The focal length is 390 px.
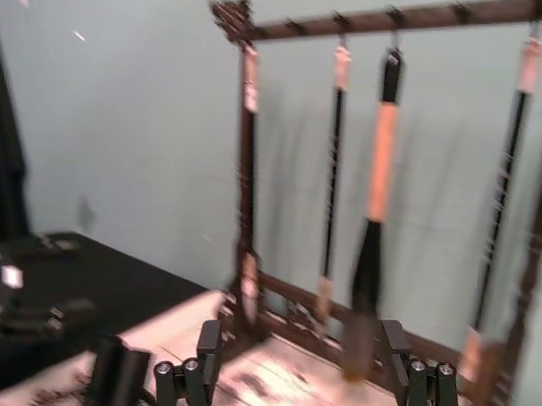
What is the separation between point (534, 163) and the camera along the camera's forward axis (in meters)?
0.326

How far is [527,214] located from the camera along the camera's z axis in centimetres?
33.6

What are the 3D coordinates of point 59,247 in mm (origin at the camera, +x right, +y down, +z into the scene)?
(-203, 43, 380)

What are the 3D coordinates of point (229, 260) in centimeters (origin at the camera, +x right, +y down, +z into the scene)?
(-6.0, 8.4, 57.1)

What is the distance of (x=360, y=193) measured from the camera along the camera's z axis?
1.407 feet

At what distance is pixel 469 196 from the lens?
363mm

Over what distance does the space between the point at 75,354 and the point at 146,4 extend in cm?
47.4

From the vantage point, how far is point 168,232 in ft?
2.110

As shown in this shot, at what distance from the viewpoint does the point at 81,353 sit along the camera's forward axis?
0.439 meters

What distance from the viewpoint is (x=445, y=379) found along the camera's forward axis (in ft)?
0.420

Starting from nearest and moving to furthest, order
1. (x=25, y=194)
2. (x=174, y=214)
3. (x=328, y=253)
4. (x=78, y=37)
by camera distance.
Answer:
1. (x=328, y=253)
2. (x=174, y=214)
3. (x=78, y=37)
4. (x=25, y=194)

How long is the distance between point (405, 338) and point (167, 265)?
1.845ft

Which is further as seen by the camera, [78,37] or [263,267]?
[78,37]

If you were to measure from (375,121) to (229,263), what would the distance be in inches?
11.59

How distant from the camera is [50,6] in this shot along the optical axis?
0.710 m

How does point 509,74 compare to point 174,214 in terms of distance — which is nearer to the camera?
point 509,74

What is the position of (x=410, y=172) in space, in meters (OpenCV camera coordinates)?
(0.141, -0.031, 0.392)

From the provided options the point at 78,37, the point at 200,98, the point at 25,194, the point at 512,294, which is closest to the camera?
the point at 512,294

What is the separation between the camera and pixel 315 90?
1.433 feet

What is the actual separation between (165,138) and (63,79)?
0.287m

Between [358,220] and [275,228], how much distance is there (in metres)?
0.118

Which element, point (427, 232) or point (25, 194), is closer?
point (427, 232)

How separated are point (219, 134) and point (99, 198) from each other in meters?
0.336
